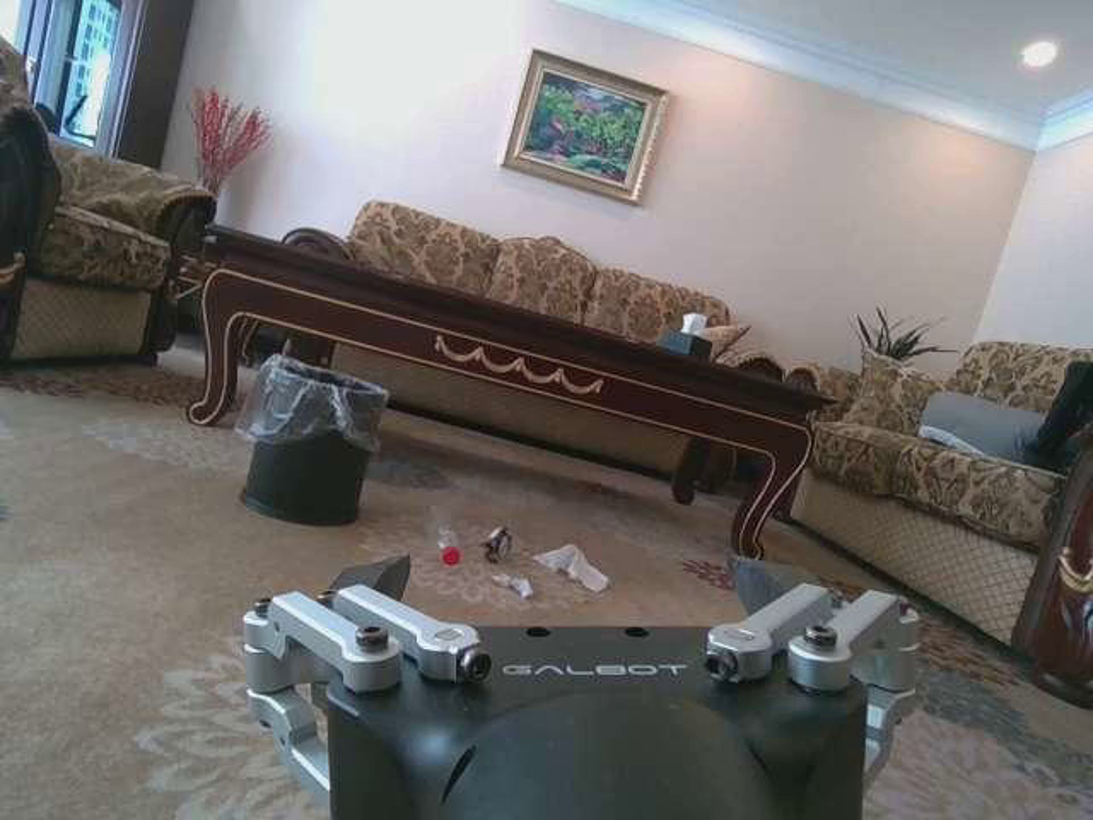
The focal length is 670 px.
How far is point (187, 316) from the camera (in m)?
3.176
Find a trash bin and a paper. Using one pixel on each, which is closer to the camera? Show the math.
Trash bin: at (309, 419), depth ≈ 118.1 cm
Paper: at (567, 559), depth ≈ 133.4 cm
Comparison: 118.1 < 133.4
Closer: trash bin
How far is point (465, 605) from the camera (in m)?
1.048
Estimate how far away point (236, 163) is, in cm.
349.2
